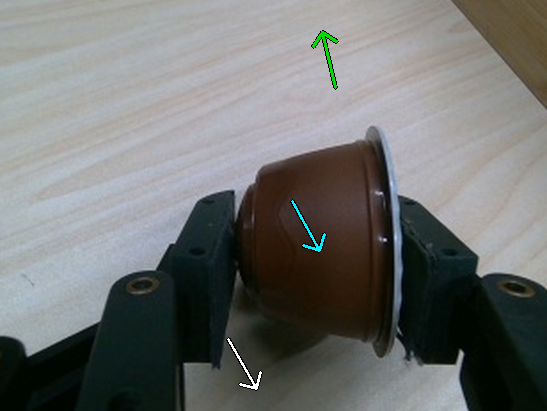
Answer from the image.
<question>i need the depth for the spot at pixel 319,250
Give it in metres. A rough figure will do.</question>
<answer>0.08 m</answer>
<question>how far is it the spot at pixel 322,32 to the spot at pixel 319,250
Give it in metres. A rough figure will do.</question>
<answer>0.12 m</answer>
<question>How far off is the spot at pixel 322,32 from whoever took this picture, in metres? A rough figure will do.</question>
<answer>0.16 m</answer>
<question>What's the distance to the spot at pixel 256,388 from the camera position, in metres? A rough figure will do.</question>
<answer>0.11 m</answer>
